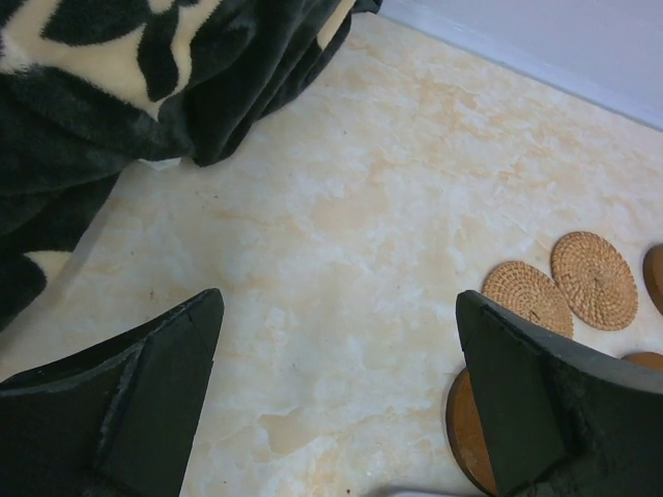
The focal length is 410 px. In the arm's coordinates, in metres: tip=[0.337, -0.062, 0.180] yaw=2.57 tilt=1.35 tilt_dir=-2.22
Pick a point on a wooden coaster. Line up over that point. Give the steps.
Wooden coaster: at (463, 425)
Going straight down, the gripper lands at: (272, 373)
Offset right in the image: about 0.149 m
Offset up in the image: about -0.032 m
Image right, in the arm's axes = (cos(yaw), sin(yaw)) = (cos(2.57), sin(2.57)) = (-0.841, 0.541)
Image up, in the arm's axes = (-sin(yaw), cos(yaw)) = (-0.541, -0.841)
Move = offset right * image right + offset up * image up = 0.149 * (-0.841, 0.541) + (-0.032) * (-0.541, -0.841) = (-0.108, 0.108) m
New position = tip + move = (0.337, -0.062) + (-0.108, 0.108) = (0.229, 0.046) m
Distance to move = sqrt((-0.108)^2 + 0.108^2) = 0.153 m
Lined up already (within 0.02 m)? 0.153 >= 0.02, so no
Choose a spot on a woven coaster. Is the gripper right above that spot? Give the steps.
Woven coaster: at (593, 274)
Going straight down, the gripper lands at: (272, 373)
Offset right in the image: about 0.321 m
Offset up in the image: about 0.113 m
Image right, in the arm's axes = (cos(yaw), sin(yaw)) = (cos(2.57), sin(2.57)) = (-0.841, 0.541)
Image up, in the arm's axes = (-sin(yaw), cos(yaw)) = (-0.541, -0.841)
Move = offset right * image right + offset up * image up = 0.321 * (-0.841, 0.541) + 0.113 * (-0.541, -0.841) = (-0.331, 0.079) m
New position = tip + move = (0.337, -0.062) + (-0.331, 0.079) = (0.006, 0.017) m
Distance to move = sqrt((-0.331)^2 + 0.079^2) = 0.340 m
Lined up (within 0.02 m)? 0.340 >= 0.02, so no
